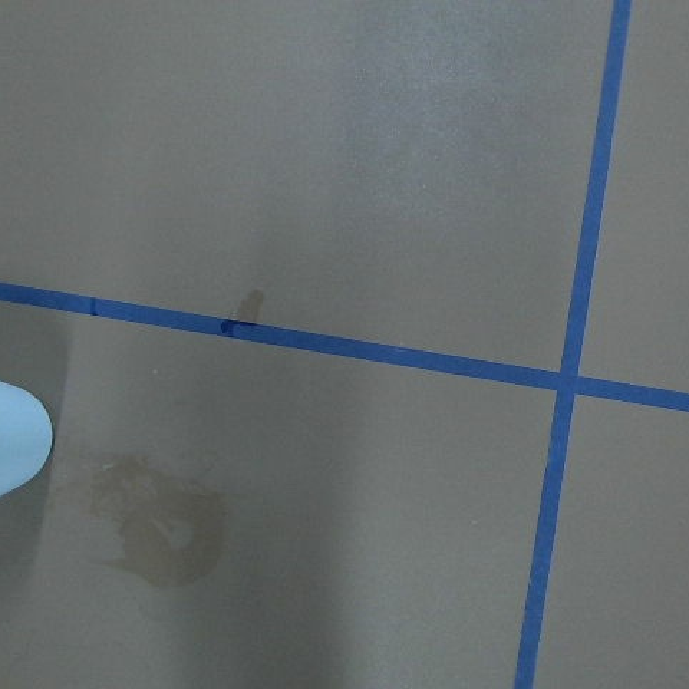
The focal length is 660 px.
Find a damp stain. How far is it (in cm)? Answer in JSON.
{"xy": [168, 520], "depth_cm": 36.2}
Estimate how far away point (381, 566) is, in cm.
35.8
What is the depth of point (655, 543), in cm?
35.6
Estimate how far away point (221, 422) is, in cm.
36.5
